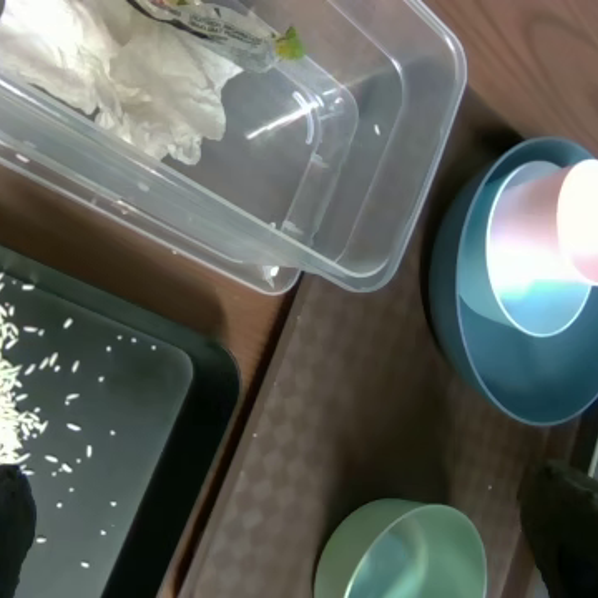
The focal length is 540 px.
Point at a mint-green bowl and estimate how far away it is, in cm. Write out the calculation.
Pixel: (404, 548)
Edge pixels: (324, 548), (482, 548)
Size in pixels = 482 − 324 = 158 px
Actual size ≈ 10.5 cm
Distance = focal length × actual size / size in pixels = 540 × 10.5 / 158 = 35.9 cm
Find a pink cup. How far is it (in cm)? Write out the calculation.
Pixel: (562, 233)
Edge pixels: (556, 172), (562, 279)
Size in pixels = √((562 − 556)² + (279 − 172)²) = 107 px
Actual size ≈ 6.4 cm
Distance = focal length × actual size / size in pixels = 540 × 6.4 / 107 = 32.3 cm
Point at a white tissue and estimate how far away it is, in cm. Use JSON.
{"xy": [112, 60], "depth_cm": 23.7}
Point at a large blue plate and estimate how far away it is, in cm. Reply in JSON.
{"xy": [540, 376], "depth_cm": 41.2}
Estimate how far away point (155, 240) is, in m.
0.287
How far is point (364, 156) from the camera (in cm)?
29.2
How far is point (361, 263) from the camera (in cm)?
23.8
